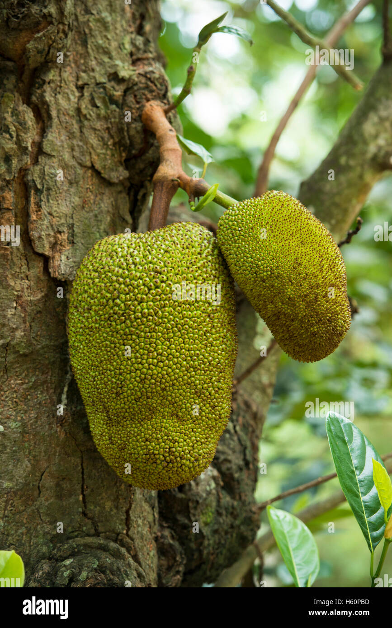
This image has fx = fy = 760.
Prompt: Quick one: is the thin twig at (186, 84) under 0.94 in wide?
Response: Yep

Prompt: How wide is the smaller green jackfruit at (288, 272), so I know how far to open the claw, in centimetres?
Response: 12.9 cm

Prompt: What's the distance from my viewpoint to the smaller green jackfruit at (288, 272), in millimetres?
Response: 929 mm

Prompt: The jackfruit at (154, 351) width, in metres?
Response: 0.198 m

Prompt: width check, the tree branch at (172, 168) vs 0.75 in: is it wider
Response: Yep

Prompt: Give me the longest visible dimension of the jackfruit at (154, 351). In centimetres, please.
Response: 30.5 cm

